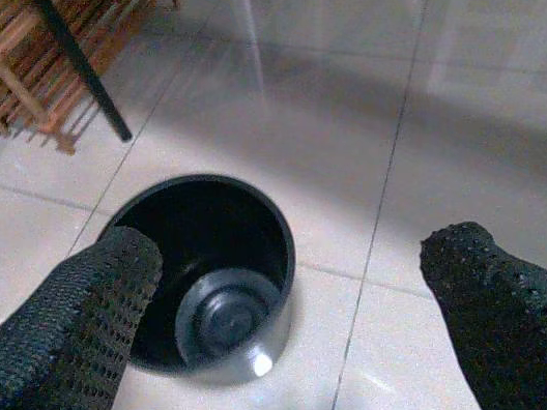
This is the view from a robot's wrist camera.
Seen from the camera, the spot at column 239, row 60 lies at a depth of 100 centimetres.
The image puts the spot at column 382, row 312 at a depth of 68 centimetres.
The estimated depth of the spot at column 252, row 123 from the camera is 90 centimetres.
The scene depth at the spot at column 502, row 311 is 7 centimetres.
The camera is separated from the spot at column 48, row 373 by 6 centimetres.
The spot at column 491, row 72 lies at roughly 89 centimetres from the camera.
